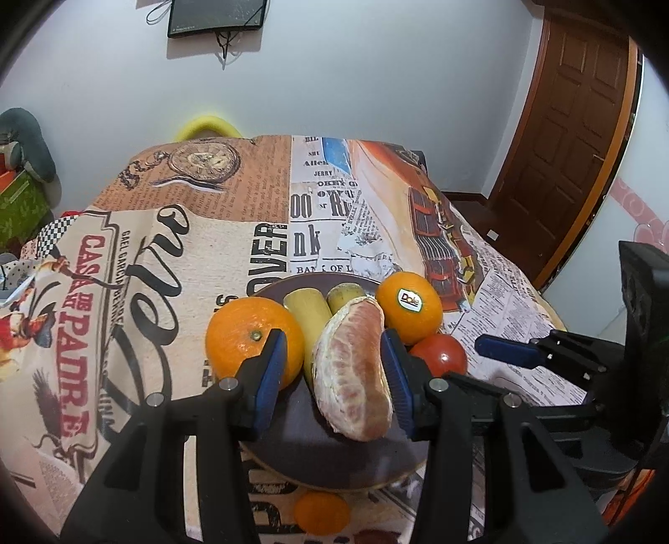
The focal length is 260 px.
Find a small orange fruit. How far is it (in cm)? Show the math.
Pixel: (409, 303)
Opposite edges: (385, 318), (436, 291)
Span in pixels = sqrt((436 - 385)**2 + (318 - 291)**2) = 58 px
Physical span ~ 4.4 cm
Depth = focal length * physical span / span in pixels = 260 * 4.4 / 58 = 19.7 cm
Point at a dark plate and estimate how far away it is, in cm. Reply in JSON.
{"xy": [298, 446], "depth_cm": 14.3}
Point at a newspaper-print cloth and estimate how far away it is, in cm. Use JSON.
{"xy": [205, 221], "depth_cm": 29.6}
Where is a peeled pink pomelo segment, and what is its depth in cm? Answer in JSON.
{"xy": [351, 391], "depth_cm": 13.2}
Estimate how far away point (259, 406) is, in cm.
7.2
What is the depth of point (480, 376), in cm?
21.1
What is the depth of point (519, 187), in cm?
157.2
